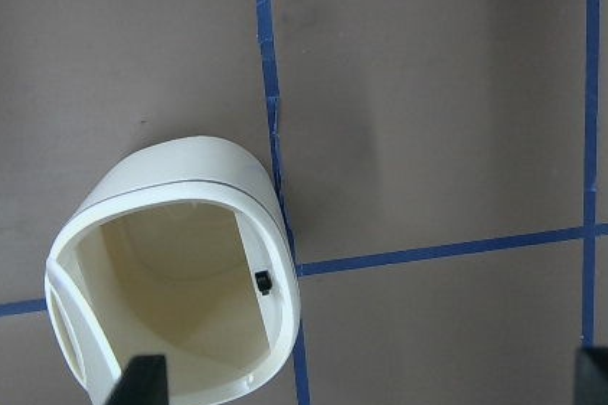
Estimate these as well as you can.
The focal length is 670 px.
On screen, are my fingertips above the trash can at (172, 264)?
no
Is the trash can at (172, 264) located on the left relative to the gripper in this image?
yes
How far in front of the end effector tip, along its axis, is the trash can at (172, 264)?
about 0.320 meters
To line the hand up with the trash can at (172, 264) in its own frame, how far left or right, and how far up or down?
left: 0.119 meters, down: 0.074 meters
